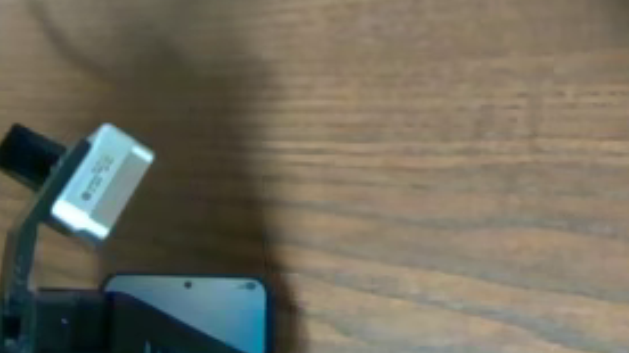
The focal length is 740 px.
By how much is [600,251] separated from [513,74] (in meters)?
0.084

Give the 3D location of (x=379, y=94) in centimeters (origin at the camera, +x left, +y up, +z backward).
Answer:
(-3.1, 3.9, -34.8)

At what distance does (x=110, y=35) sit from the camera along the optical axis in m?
0.418

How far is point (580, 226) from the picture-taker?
0.997ft

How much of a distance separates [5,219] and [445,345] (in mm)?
254

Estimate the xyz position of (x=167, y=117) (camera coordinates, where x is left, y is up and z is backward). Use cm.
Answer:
(7.8, 3.2, -39.2)

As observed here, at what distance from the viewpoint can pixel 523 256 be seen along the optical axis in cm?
31.1

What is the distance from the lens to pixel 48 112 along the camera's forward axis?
16.69 inches

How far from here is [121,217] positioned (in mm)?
391

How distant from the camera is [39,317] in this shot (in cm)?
25.3

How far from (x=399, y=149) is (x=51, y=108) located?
20.9cm

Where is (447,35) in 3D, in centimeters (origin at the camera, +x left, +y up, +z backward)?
(-6.3, 6.6, -34.1)

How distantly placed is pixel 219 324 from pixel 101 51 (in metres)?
0.175

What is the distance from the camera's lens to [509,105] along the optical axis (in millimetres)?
324

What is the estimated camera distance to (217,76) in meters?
0.385

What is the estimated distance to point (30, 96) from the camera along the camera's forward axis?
17.02 inches

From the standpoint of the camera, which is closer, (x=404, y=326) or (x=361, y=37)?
(x=404, y=326)

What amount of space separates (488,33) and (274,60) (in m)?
0.108

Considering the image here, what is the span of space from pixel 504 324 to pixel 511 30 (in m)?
0.128
